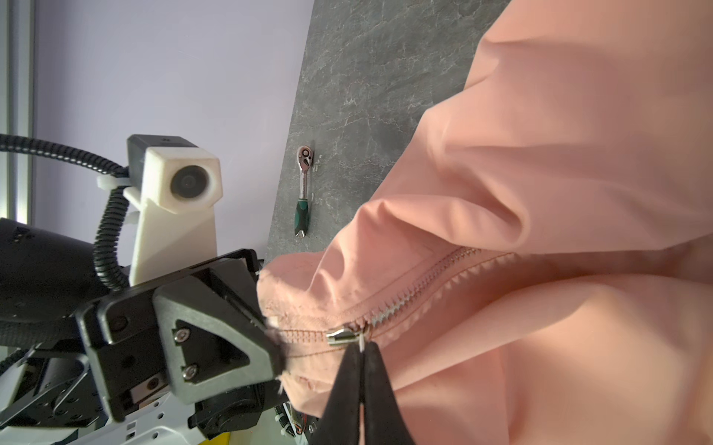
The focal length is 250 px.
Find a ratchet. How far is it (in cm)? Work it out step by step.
Position in the image: (302, 193)
Edges: (301, 237), (305, 146)
Apparent size = sqrt((305 - 301)^2 + (237 - 146)^2) = 91 px
True size: about 15.7 cm
Depth = focal length * true size / apparent size = 250 * 15.7 / 91 = 43.1 cm
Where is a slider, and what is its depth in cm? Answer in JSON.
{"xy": [341, 334], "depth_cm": 11.4}
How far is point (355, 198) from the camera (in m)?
0.35
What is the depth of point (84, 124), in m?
0.41
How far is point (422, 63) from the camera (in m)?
0.28
